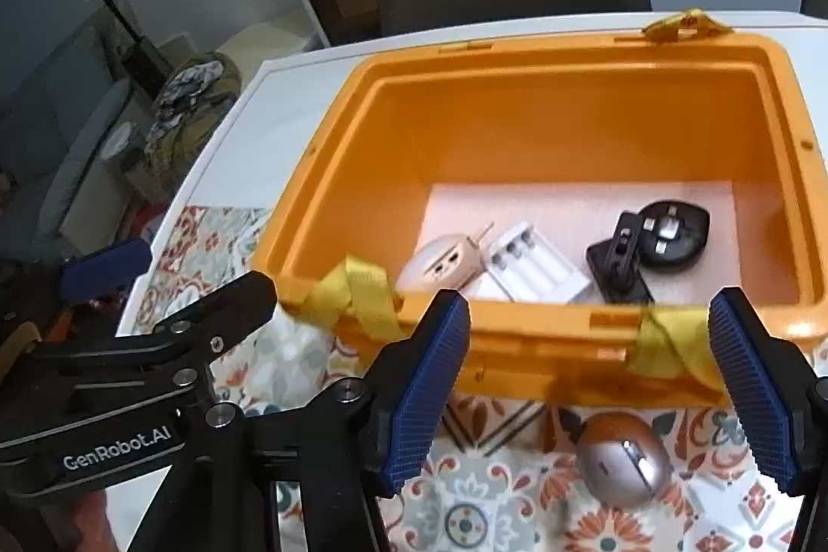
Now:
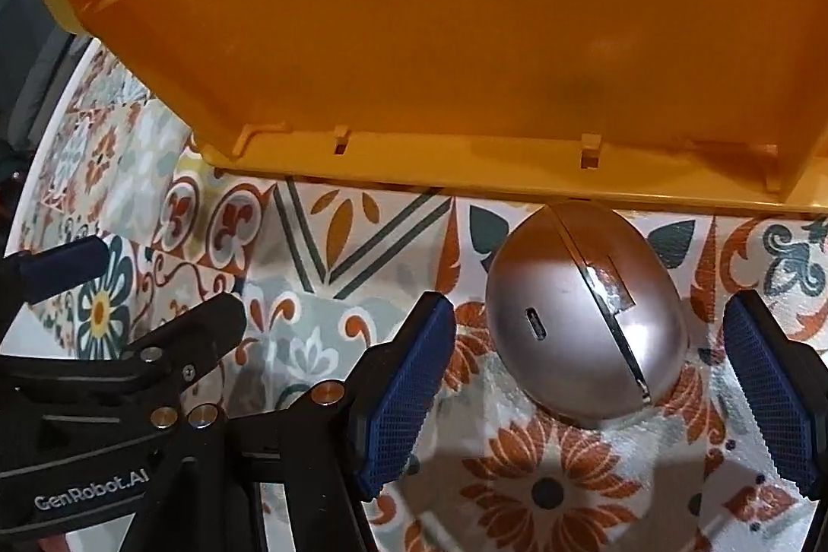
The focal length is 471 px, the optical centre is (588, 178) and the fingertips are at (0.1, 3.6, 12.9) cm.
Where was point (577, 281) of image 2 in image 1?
[620, 449]
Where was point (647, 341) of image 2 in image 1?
[653, 473]
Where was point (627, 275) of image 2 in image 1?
[642, 445]
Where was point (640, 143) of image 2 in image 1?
[648, 378]
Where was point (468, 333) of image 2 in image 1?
[564, 471]
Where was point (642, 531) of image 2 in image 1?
out of view
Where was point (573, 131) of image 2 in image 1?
[613, 375]
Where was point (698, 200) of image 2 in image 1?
[678, 404]
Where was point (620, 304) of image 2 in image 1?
[640, 457]
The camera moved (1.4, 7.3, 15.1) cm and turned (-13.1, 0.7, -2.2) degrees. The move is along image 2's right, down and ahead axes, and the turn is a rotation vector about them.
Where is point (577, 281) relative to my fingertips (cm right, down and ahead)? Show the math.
Same point in image 1: (620, 449)
Lens distortion: too large to triangulate
Estimated depth ≈ 11.8 cm
Right of the camera = (x - centre x) · depth / focal length = (577 - 588) · 11.8 / 471 = -0.3 cm
Down from the camera = (y - centre y) · depth / focal length = (281 - 178) · 11.8 / 471 = 2.6 cm
From the fingertips = (right, down, depth) - fingertips = (-0.3, 2.6, 11.8) - (0.1, 3.6, 12.9) = (-0.4, -1.0, -1.1) cm
Is that point where the fingertips would close? maybe
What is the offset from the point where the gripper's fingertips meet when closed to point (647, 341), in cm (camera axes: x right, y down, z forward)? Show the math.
Same point in image 1: (653, 473)
Lens distortion: too large to triangulate
Estimated depth ≈ 11.2 cm
Right of the camera ≈ 1.5 cm
Down from the camera ≈ 4.1 cm
From the fingertips = (right, down, depth) - fingertips = (1.5, 4.1, 11.2) - (0.1, 3.6, 12.9) = (1.4, 0.5, -1.7) cm
Is that point where the fingertips would close? yes
